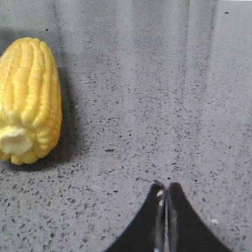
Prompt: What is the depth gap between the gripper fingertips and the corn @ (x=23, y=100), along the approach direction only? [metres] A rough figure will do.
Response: 0.06 m along the approach axis.

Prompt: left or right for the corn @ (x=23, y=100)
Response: Looks like left.

